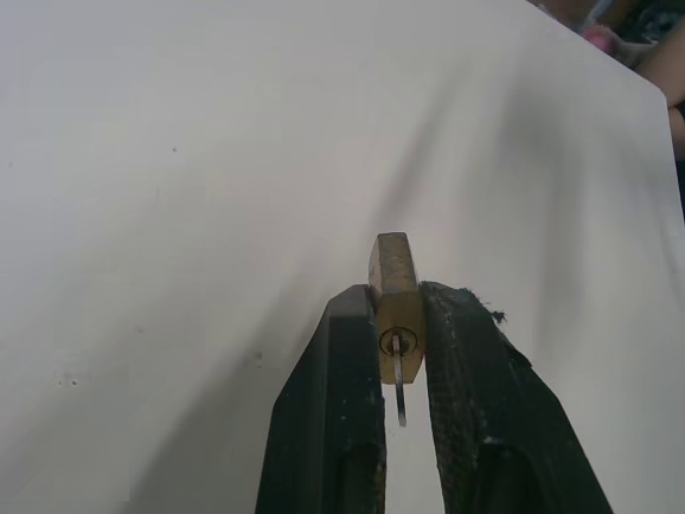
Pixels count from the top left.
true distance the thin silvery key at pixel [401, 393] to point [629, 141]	351 mm.
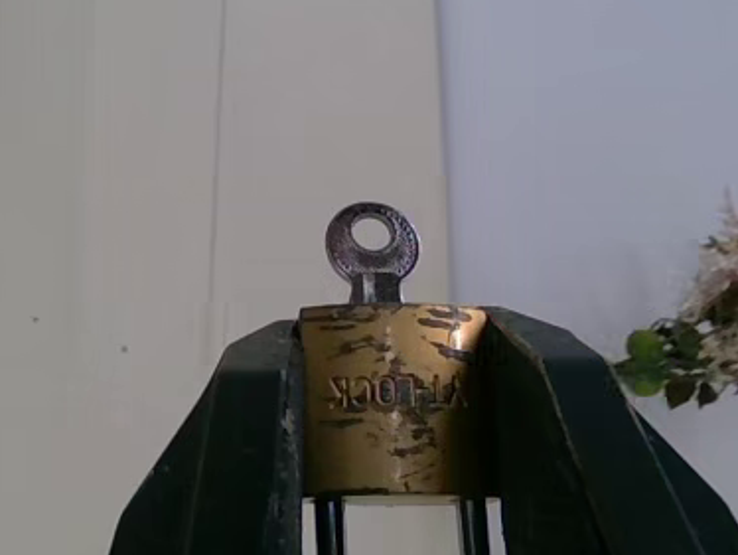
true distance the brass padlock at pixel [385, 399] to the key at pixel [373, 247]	26 mm.
